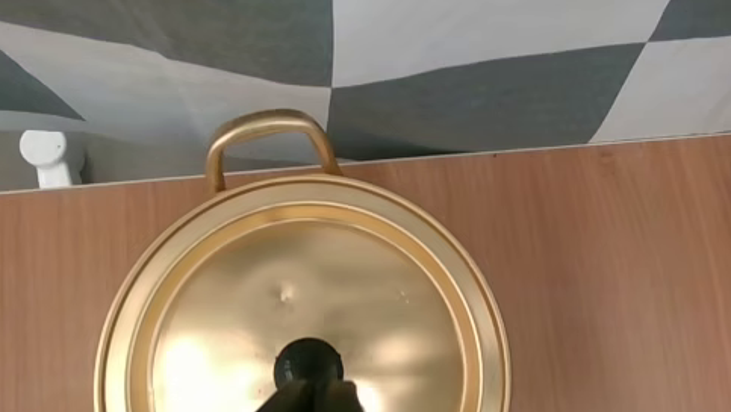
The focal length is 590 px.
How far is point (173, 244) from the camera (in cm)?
24.9
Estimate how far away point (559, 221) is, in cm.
34.8
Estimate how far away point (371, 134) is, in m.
0.313
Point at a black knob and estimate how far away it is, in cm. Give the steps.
Position in the image: (307, 365)
Edge pixels: (274, 364), (340, 361)
Apparent size = √((340 - 274)² + (364 - 361)²) = 66 px
Physical size ≈ 2.6 cm
Depth = focal length · physical size / apparent size = 590 · 2.6 / 66 = 23.2 cm
